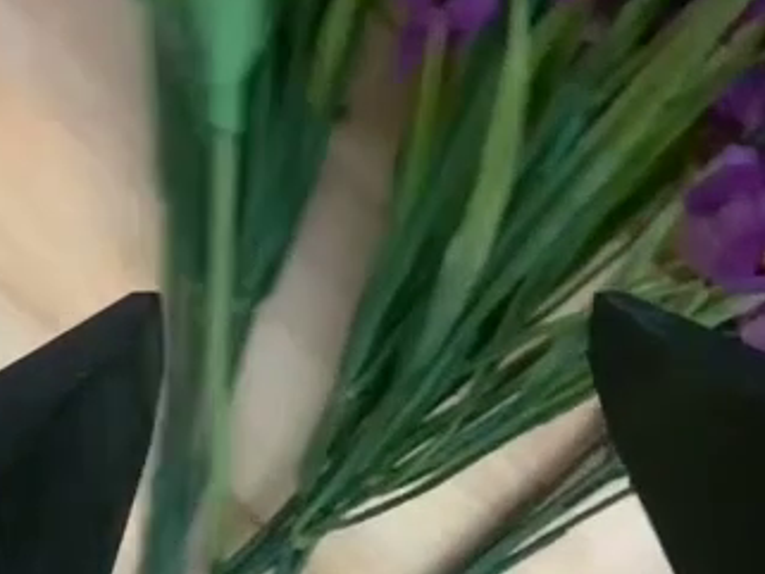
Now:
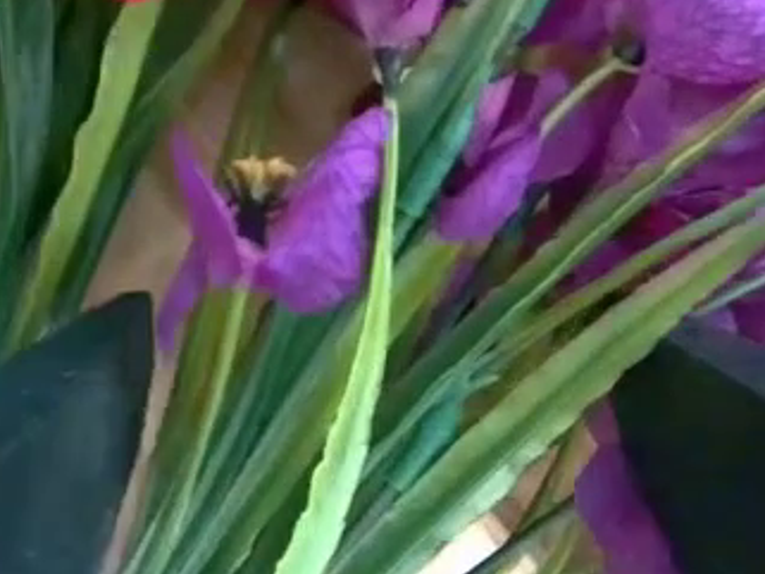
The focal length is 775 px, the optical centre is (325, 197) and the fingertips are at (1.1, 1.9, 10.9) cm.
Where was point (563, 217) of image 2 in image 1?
out of view
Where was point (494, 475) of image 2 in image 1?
[603, 159]
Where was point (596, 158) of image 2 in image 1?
out of view
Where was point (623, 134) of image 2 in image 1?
out of view
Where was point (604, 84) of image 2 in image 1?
out of view
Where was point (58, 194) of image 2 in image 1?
[326, 9]
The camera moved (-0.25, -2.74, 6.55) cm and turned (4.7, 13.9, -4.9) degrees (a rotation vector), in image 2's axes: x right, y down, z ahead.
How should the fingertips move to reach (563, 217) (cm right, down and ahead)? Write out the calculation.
Match in image 1: out of view, so can't triangulate
Depth by eye ≈ 9.3 cm
Right of the camera = (x - centre x) * depth / focal length = (563 - 325) * 9.3 / 775 = 2.9 cm
Down from the camera = (y - centre y) * depth / focal length = (217 - 197) * 9.3 / 775 = 0.2 cm
Offset = (right, down, depth) - fingertips = (2.9, 0.2, 9.3) - (1.1, 1.9, 10.9) = (1.8, -1.7, -1.6) cm
Would the fingertips close on that exact spot? no
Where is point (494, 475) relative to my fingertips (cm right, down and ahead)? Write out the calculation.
Match in image 1: (603, 159)
Lens distortion: small
Corrected for the turn = (603, 159) rotated by (-4.7, -13.9, 4.9) degrees = (404, 238)
Shift in y = 238 - 475 = -237 px
Pixels from centre = 238 - 197 = 41 px
Depth = (focal length * move down - pixels from centre * move ahead) / shift = (775 * (-2.74) - 41 * 6.55) / (-237) = (-2123.5 - 268.55) / (-237) = -2392.05 / (-237) = 10.1 cm
Right of the camera = (x - centre x) * depth / focal length = (494 - 325) * 10.1 / 775 = 2.2 cm
Down from the camera = (y - centre y) * depth / focal length = (475 - 197) * 10.1 / 775 = 3.6 cm
Offset = (right, down, depth) - fingertips = (2.2, 3.6, 10.1) - (1.1, 1.9, 10.9) = (1.1, 1.7, -0.8) cm
Would the fingertips close on that exact spot? maybe
